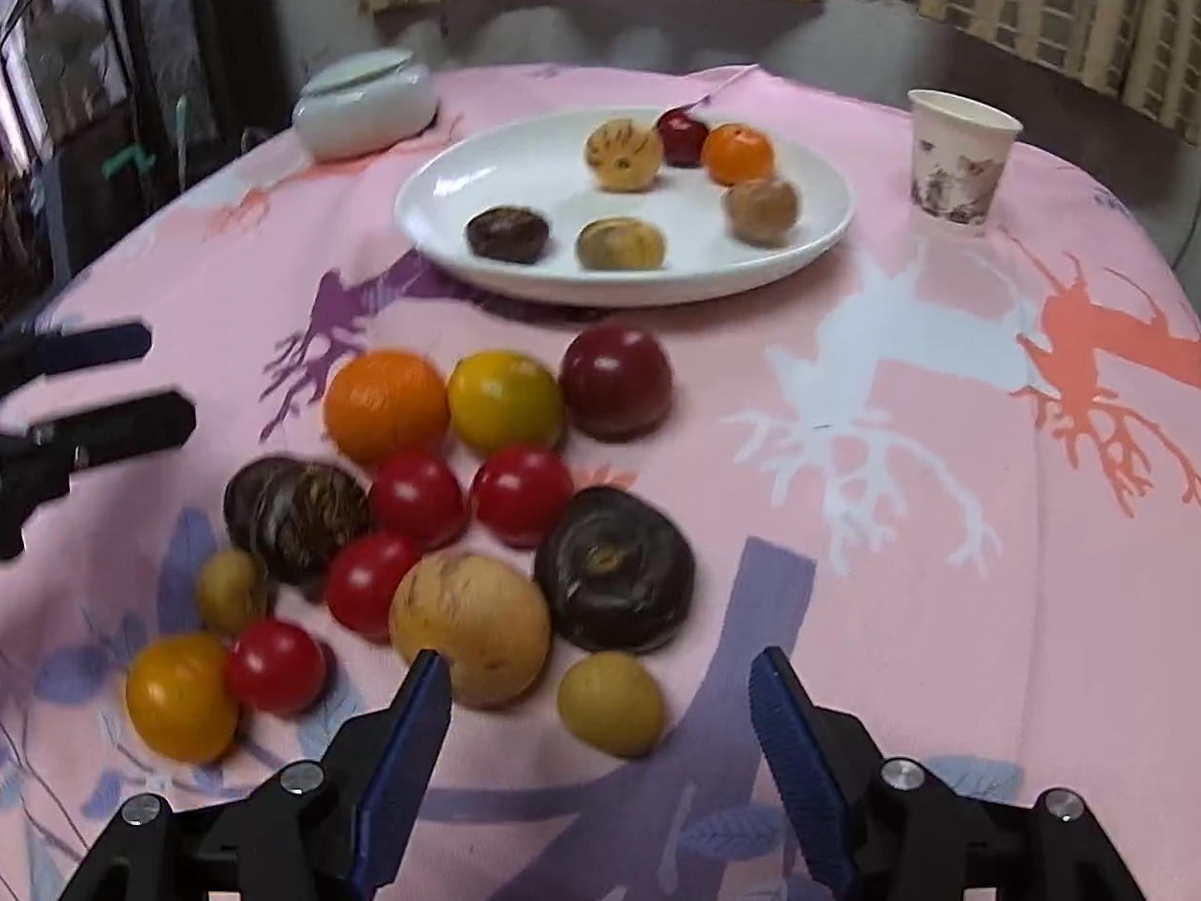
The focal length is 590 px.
[INFO] gripper opening for the dark brown fruit located at [613, 570]: 4.5 centimetres
[INFO] farther from lens, the round brown fruit located at [469, 609] or the plate located at [523, 162]: the plate
[INFO] distance from camera to the dark brown fruit located at [613, 570]: 15.8 centimetres
[INFO] 3D dist the round brown fruit located at [469, 609] to the dark brown fruit located at [613, 570]: 4.2 centimetres
